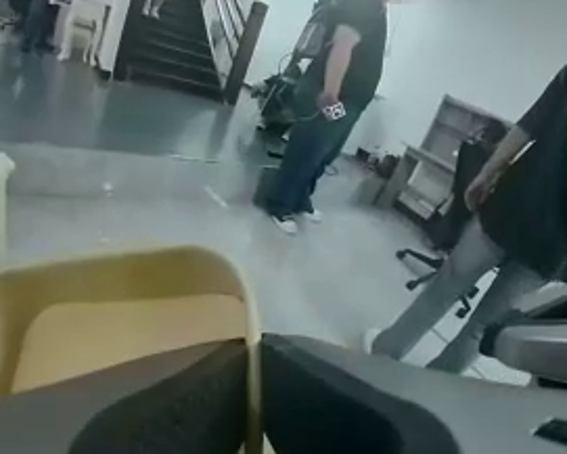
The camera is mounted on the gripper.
Depth difference? the point at 63,134 vs. the point at 528,329.
[a] 0.85 meters
[b] 2.62 meters
[c] 1.80 meters
[d] 1.24 meters
d
From the camera, how far is the point at 383,139?
[a] 3.37 meters
[b] 6.91 meters
[c] 1.65 meters
a
Compute the norm of the vector from the point at 383,139 to the point at 128,241.
[a] 4.27 meters
[b] 2.91 meters
b
whats closer to the camera the point at 128,241 or the point at 429,44
[a] the point at 128,241
[b] the point at 429,44
a
How far away does the point at 350,21 sit from the point where this was shot?
[a] 0.35 meters
[b] 0.86 meters
[c] 1.36 meters
[d] 0.55 meters
c
distance camera the point at 475,24
[a] 1.29 meters
[b] 2.50 meters
b
What's the 3D distance the point at 528,329 to the point at 429,44?
[a] 15.68 meters
[b] 7.57 meters
[c] 3.65 meters
c
So how far is the point at 350,21 from the point at 63,134?
[a] 2.74 meters
[b] 7.83 meters
[c] 1.62 meters
[d] 4.63 meters
c
